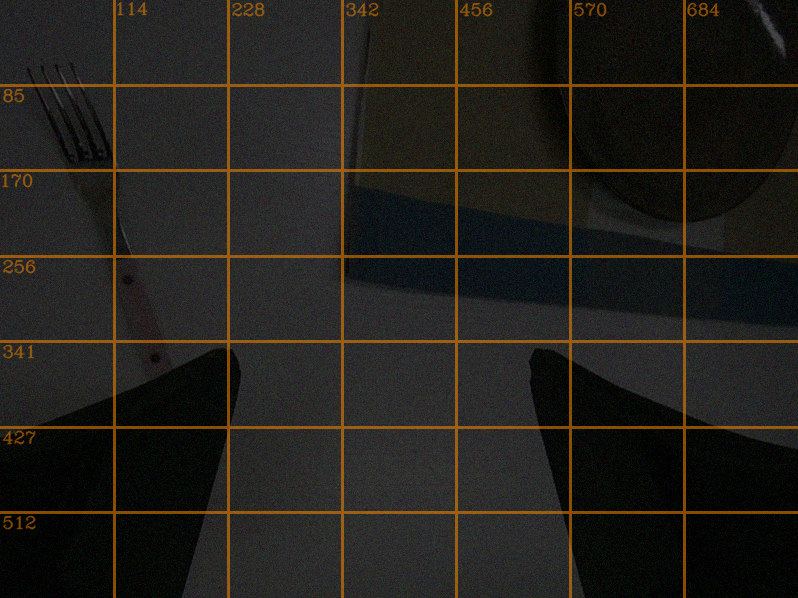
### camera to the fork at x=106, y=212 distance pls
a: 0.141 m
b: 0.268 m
b

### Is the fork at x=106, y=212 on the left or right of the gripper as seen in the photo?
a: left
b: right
a

